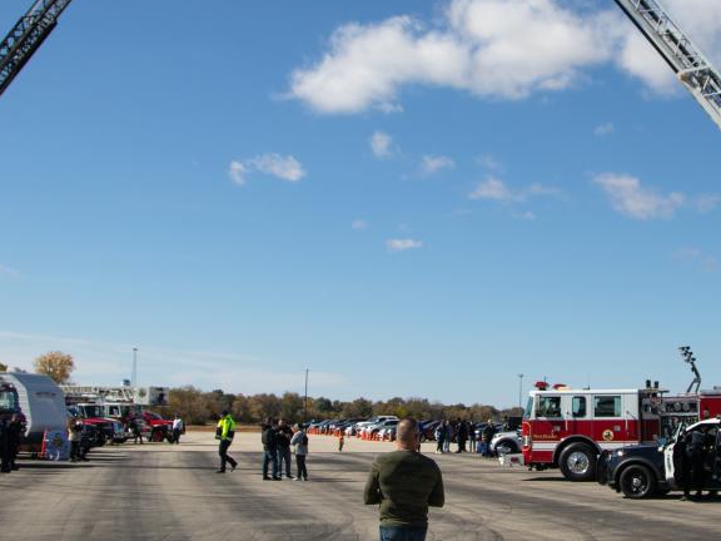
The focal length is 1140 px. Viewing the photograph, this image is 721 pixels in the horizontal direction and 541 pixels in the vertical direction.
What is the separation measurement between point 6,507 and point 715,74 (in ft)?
52.4

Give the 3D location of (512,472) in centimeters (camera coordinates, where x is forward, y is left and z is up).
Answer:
(3529, -474, -619)

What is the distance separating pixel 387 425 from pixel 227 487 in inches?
2107

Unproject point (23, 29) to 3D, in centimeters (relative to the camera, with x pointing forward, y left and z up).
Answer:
(4166, 1182, 860)

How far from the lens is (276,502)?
22.2 m

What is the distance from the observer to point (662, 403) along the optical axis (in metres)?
30.5

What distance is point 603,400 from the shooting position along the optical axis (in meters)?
30.5

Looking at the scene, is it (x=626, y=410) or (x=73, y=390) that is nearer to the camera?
(x=626, y=410)

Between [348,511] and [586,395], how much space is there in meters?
12.5

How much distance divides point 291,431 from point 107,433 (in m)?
27.9

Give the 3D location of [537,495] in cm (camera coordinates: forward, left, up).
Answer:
(2433, -380, -475)

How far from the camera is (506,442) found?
146ft

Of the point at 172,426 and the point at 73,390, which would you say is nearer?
the point at 172,426

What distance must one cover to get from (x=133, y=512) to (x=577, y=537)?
7.92 metres

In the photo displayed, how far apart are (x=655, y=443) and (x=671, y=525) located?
9792 millimetres

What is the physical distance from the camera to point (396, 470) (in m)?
8.09

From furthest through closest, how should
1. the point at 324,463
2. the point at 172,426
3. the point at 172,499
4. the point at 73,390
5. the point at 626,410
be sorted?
the point at 73,390, the point at 172,426, the point at 324,463, the point at 626,410, the point at 172,499

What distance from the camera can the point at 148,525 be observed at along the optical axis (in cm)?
1778

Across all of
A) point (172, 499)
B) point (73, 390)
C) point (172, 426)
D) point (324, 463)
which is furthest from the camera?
point (73, 390)

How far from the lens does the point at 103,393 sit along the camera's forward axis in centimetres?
7945

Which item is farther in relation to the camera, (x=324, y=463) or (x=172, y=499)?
(x=324, y=463)

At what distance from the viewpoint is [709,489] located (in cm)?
2321

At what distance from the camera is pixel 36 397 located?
38483 millimetres
